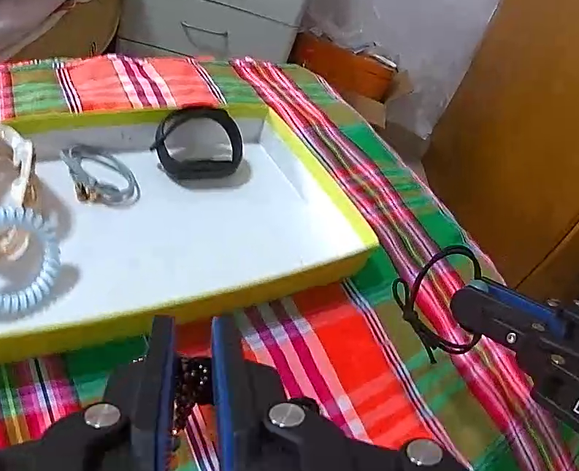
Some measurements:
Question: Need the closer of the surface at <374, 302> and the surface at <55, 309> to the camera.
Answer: The surface at <55, 309> is the nearer one.

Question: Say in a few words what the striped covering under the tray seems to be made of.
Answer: Woven fabric

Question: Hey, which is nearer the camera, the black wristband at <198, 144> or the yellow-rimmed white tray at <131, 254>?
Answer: It looks like the yellow-rimmed white tray is nearer.

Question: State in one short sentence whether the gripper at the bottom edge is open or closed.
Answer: The gripper is slightly open, with a narrow gap between its fingers.

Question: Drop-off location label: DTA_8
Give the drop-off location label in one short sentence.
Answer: The drop-off location label is DTA_8.

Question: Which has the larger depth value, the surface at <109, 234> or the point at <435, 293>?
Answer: It would be the point at <435, 293>.

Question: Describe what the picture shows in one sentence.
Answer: A white tray with a yellow rim holds several hair-tie-like loops on a striped, colorful cloth, with dark gripper fingers at the bottom and a black mechanical part with a thin black loop at the right.

